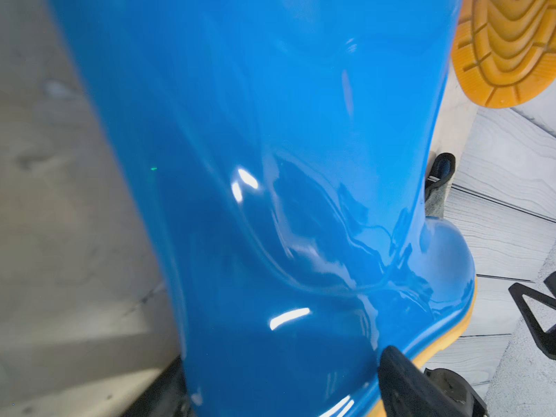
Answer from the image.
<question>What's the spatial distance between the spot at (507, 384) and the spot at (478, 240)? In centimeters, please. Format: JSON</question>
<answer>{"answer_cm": 36.3}</answer>
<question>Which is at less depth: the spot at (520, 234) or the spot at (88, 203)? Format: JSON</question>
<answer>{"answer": "spot at (88, 203)"}</answer>
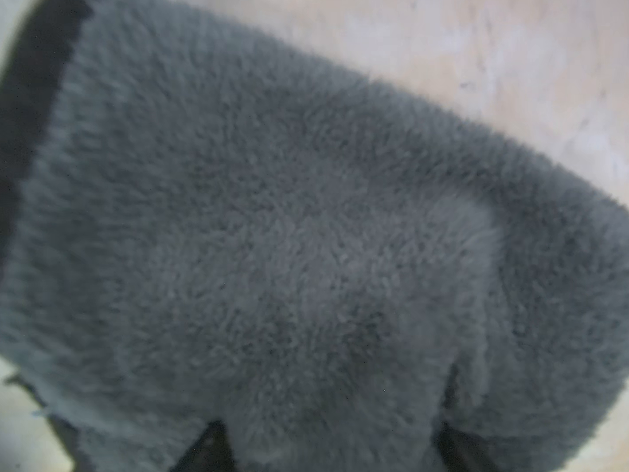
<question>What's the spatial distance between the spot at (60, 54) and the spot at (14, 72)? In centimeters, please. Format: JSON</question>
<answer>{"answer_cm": 1.2}</answer>
